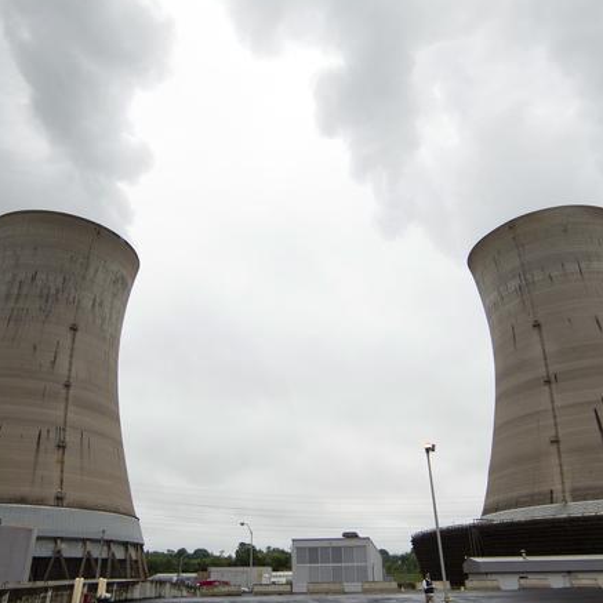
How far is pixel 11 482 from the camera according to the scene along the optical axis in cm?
2730

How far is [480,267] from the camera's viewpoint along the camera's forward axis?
44122mm

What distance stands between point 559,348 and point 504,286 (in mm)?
6528

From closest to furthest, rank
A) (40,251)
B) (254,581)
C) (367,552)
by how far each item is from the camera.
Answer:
(40,251) → (367,552) → (254,581)

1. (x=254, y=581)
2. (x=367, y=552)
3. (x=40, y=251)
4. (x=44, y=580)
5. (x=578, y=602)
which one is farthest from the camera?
(x=254, y=581)

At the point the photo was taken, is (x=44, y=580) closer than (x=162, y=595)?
Yes

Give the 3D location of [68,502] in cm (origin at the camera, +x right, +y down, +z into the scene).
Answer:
(-1219, 1054, 2886)

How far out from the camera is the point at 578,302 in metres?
37.3

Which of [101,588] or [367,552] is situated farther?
[367,552]

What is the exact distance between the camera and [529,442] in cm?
3678

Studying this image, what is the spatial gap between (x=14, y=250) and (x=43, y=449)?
11793 millimetres

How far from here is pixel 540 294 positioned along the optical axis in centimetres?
3880

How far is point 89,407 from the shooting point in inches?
1227

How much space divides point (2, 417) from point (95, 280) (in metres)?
9.66

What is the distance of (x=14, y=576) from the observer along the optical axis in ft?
79.0

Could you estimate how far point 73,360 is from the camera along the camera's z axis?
31322 millimetres

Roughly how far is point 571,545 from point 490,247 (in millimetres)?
21208

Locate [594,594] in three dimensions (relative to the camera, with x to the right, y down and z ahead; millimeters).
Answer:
(13866, 13891, 26314)

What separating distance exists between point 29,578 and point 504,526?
29.3 m

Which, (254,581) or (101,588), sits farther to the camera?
(254,581)

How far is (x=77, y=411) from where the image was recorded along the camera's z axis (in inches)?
1197

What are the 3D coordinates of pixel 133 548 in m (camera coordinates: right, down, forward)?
(-10.40, 15.26, 34.05)

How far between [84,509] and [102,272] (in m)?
13.9
